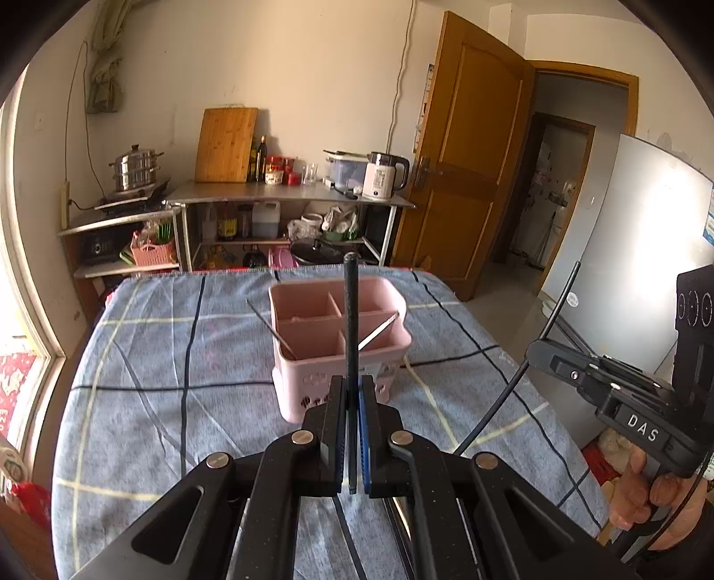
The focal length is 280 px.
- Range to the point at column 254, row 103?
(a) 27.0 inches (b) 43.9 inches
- b
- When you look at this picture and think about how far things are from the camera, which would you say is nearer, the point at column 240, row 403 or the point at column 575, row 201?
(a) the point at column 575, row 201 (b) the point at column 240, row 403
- b
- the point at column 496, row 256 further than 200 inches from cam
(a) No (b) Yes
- a
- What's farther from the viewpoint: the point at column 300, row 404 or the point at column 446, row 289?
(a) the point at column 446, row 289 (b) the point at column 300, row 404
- a
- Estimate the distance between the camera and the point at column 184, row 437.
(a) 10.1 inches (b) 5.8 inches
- a
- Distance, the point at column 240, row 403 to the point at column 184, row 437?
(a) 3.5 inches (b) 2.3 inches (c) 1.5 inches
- a
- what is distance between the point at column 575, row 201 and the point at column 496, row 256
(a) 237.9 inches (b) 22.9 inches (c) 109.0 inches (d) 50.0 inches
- d
